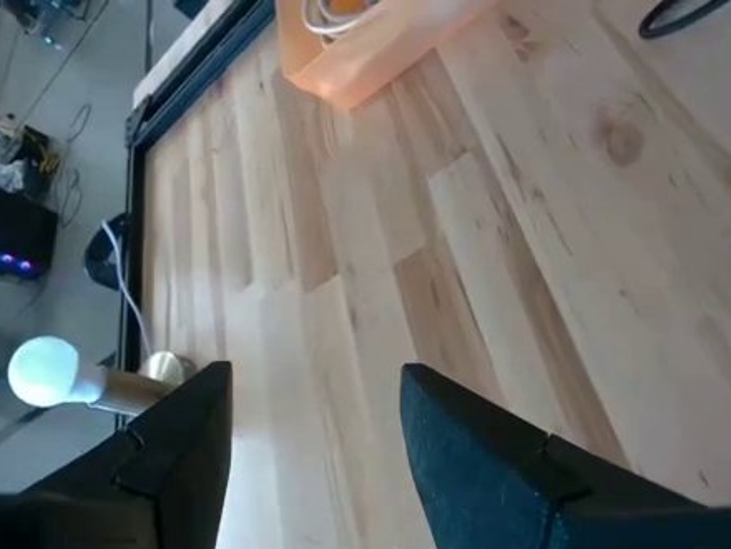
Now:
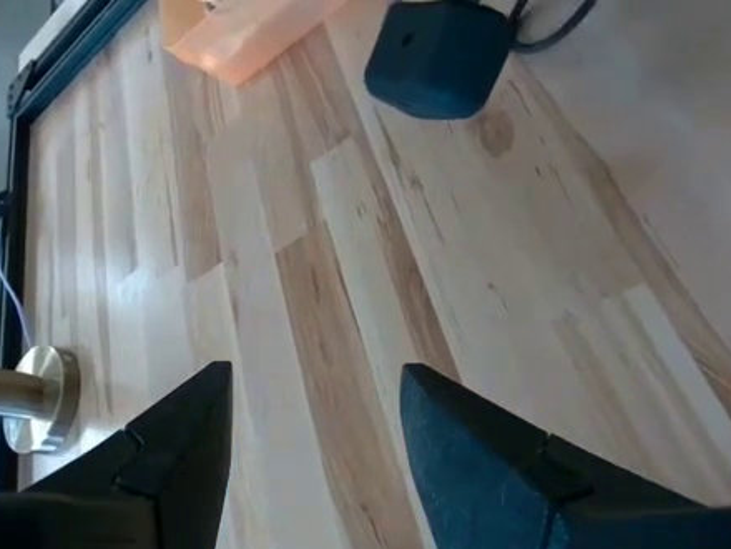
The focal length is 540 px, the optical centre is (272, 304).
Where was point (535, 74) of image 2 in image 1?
[662, 80]
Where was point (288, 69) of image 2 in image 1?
[401, 91]
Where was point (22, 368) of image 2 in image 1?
[143, 372]
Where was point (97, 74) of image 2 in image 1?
[209, 104]
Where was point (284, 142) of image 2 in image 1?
[399, 160]
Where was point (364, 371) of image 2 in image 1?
[489, 376]
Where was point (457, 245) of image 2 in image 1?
[585, 253]
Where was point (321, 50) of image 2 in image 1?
[435, 72]
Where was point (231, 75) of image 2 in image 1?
[345, 100]
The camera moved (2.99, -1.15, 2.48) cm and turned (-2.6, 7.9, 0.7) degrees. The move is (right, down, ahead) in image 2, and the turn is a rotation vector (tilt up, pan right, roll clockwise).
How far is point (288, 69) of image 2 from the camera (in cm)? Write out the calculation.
Match in image 1: (401, 91)
Lens distortion: small
Without the rotation = (401, 91) rotated by (2.6, -7.9, -0.7) degrees = (323, 66)
Shift in x = 323 − 288 = 35 px
Pixels from centre = 323 − 272 = 51 px
Depth = (focal length × move right − pixels from centre × move ahead) ÷ shift = (540 × 2.99 − 51 × 2.48) ÷ 35 = (1614.6 − 126.48) ÷ 35 = 1488.12 ÷ 35 = 42.5 cm
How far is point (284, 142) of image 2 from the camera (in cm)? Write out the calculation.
Match in image 1: (399, 160)
Lens distortion: small
Without the rotation = (399, 160) rotated by (2.6, -7.9, -0.7) degrees = (322, 136)
Shift in x = 322 − 284 = 38 px
Pixels from centre = 322 − 272 = 50 px
Depth = (focal length × move right − pixels from centre × move ahead) ÷ shift = (540 × 2.99 − 50 × 2.48) ÷ 38 = (1614.6 − 124) ÷ 38 = 1490.6 ÷ 38 = 39.2 cm
